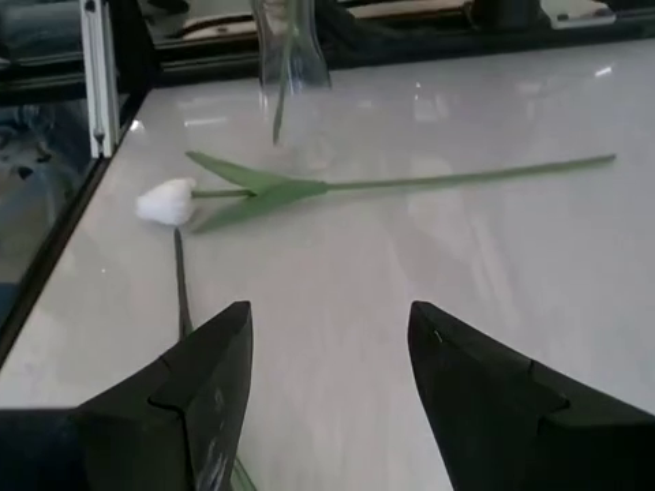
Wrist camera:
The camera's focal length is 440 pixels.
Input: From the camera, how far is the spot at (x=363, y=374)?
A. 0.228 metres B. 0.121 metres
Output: A
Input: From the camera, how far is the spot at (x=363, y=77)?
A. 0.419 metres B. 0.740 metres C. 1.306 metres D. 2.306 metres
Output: A
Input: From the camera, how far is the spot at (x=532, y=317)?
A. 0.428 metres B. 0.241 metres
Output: B
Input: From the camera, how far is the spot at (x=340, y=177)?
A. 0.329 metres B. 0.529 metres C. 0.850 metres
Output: A
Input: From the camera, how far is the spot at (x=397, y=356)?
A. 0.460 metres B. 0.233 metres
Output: B
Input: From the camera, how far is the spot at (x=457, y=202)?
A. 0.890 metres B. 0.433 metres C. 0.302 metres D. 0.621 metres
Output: C
